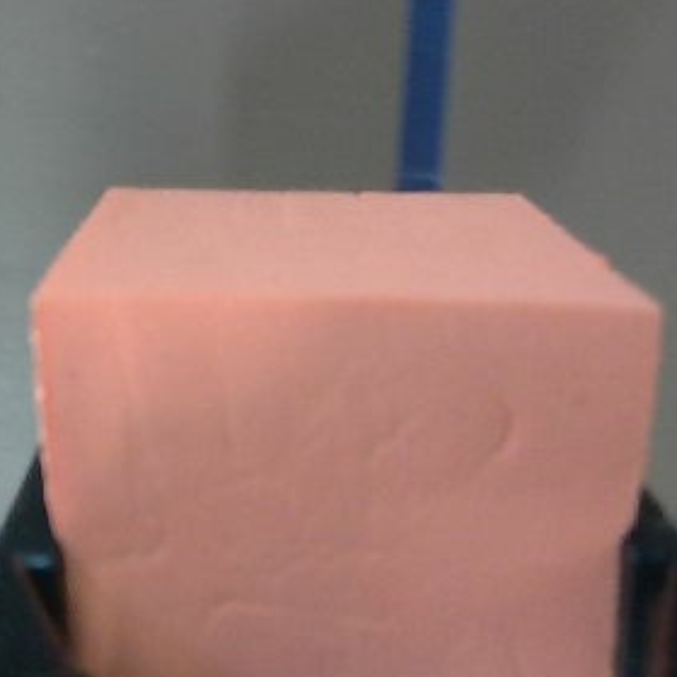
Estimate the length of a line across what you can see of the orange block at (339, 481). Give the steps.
Actual size ~ 6.2 cm
Edges: (47, 481), (641, 481)
Size in the image = 641 - 47 = 594 px
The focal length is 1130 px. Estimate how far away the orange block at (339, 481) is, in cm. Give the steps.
Depth = focal length * actual size / size in the image = 1130 * 6.2 / 594 = 11.8 cm
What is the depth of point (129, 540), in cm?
11.8
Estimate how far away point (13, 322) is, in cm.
26.9
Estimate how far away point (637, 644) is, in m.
0.088
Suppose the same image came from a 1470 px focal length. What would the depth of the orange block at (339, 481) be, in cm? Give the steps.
Depth = focal length * actual size / size in the image = 1470 * 6.2 / 594 = 15.3 cm
